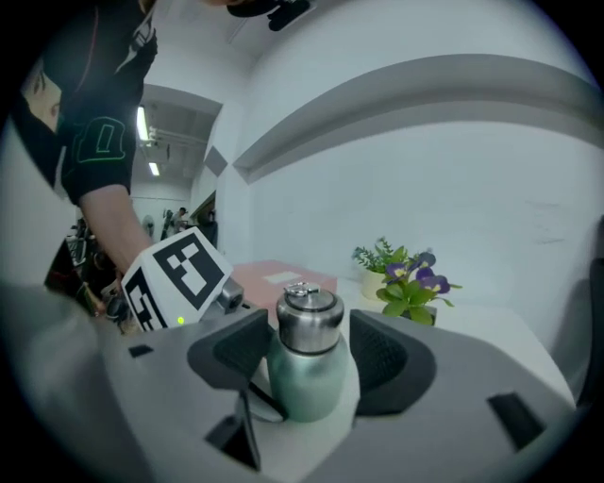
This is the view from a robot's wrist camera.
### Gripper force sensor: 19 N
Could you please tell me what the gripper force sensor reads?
It reads 19 N.

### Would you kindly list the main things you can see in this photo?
I can see a bottle between gripper jaws, potted plants, a pinkish box, a white object with black-and-white markers, and a person's arm.

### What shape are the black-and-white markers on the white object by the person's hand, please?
The markers are square.

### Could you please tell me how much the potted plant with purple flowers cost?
Sorry, the photo can't show that.

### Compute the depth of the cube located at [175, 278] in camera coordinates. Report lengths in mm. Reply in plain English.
The z-distance from the camera to the cube located at [175, 278] is 78 millimetres.

